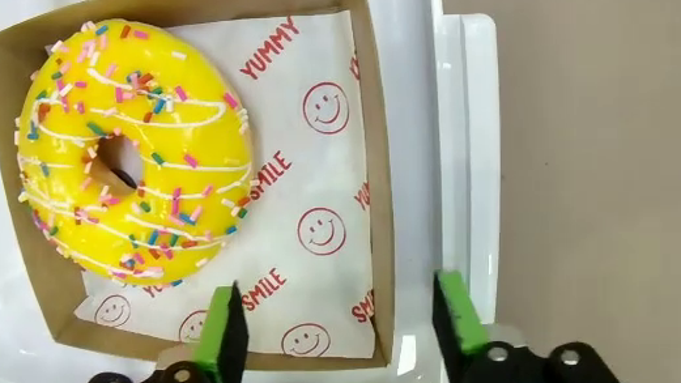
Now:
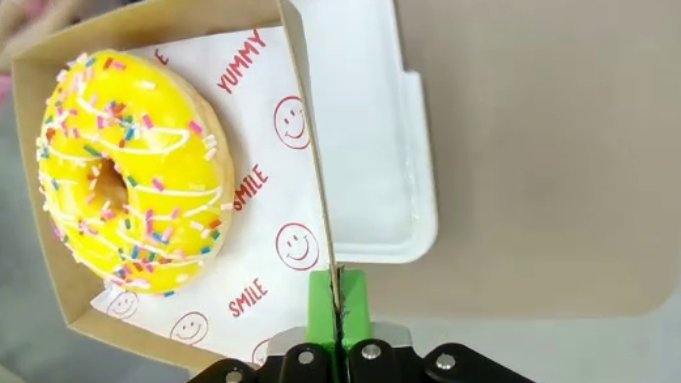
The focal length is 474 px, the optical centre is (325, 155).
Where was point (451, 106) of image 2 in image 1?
[538, 112]
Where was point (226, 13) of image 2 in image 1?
moved
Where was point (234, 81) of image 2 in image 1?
moved
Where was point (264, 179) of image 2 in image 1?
moved
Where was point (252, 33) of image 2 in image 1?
moved
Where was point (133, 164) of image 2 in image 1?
moved
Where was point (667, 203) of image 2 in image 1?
out of view
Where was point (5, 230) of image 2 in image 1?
out of view
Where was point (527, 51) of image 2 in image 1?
out of view
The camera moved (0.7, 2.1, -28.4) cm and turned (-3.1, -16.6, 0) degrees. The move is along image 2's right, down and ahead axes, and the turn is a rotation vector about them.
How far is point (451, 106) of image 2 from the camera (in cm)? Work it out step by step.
Match in image 1: (538, 112)
Lens distortion: too large to triangulate
Depth by eye ≈ 41.5 cm
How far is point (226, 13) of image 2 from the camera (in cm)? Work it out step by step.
Match in image 1: it moved, so can't triangulate
Depth by eye ≈ 15.8 cm
